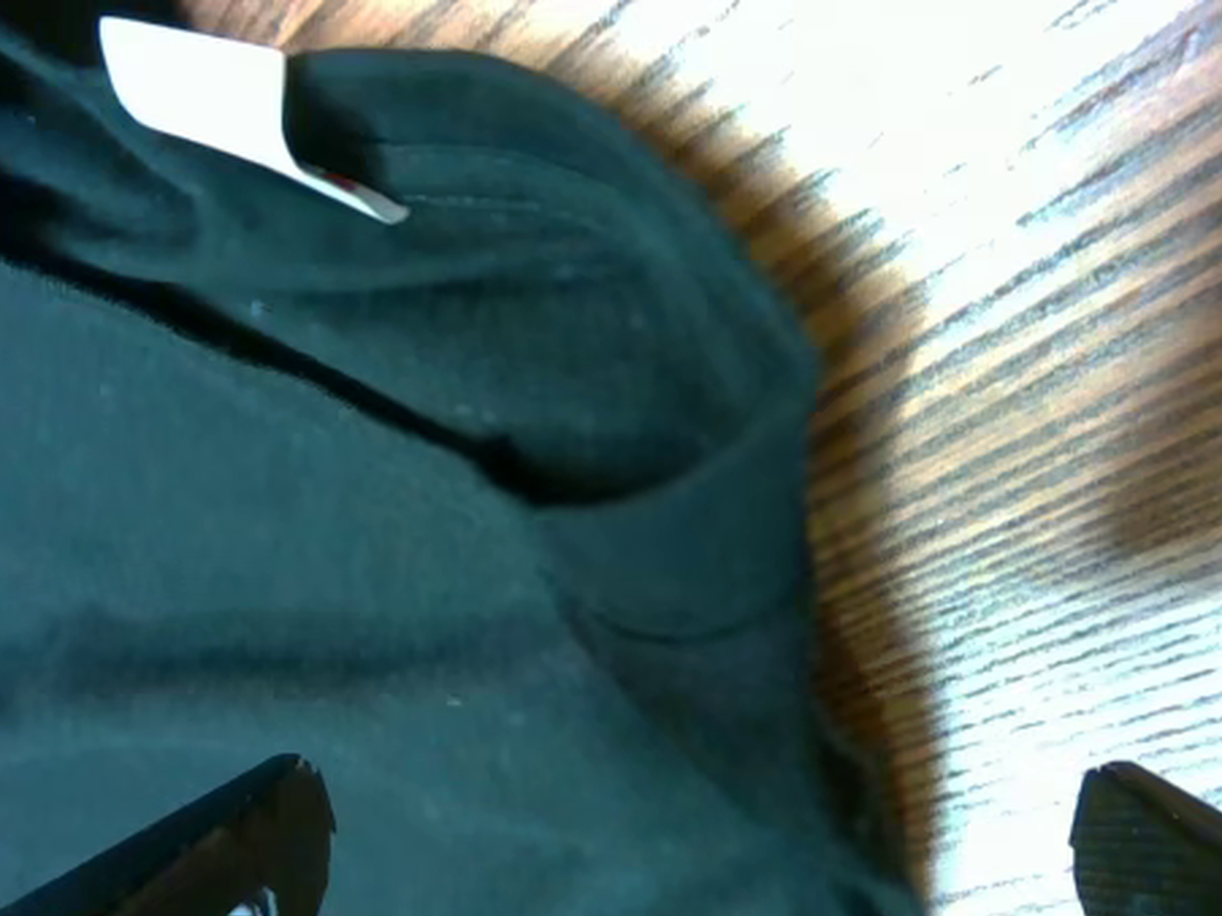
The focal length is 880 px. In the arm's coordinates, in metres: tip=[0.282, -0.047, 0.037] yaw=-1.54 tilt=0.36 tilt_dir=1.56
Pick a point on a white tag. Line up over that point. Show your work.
White tag: at (199, 82)
Going straight down, the gripper lands at: (800, 609)
Error right in the image ≈ -0.089 m
Error up in the image ≈ 0.073 m
Image right, in the arm's axes = (cos(yaw), sin(yaw)) = (cos(-1.54), sin(-1.54)) = (0.031, -1.000)
Image up, in the arm's axes = (-sin(yaw), cos(yaw)) = (1.000, 0.031)
Move = error right × image right + error up × image up = -0.089 × (0.031, -1.000) + 0.073 × (1.000, 0.031) = (0.070, 0.091) m
Goal = tip + move = (0.282, -0.047) + (0.070, 0.091) = (0.352, 0.044) m
Length of the move = √(0.070² + 0.091²) = 0.115 m
Lined up to begin with (within 0.02 m)? 0.115 ≥ 0.02, so no
